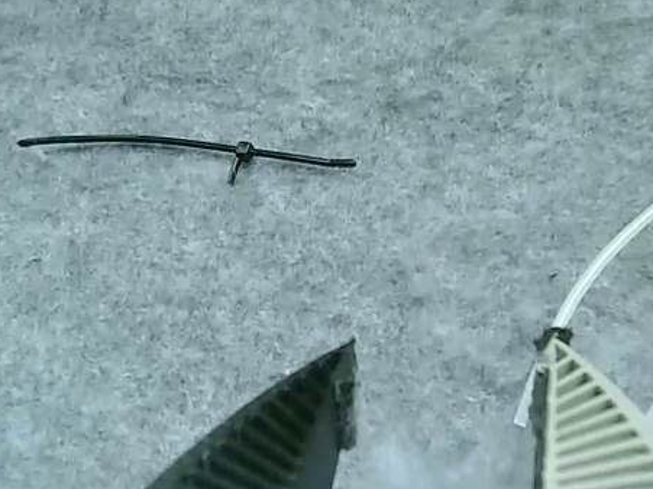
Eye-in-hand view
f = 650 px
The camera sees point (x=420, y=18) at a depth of 201 millimeters.
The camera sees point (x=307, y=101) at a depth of 204 millimeters.
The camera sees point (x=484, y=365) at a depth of 172 millimeters.
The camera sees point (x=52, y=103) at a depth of 226 millimeters.
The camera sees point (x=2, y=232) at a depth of 220 millimeters.
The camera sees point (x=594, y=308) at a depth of 168 millimeters.
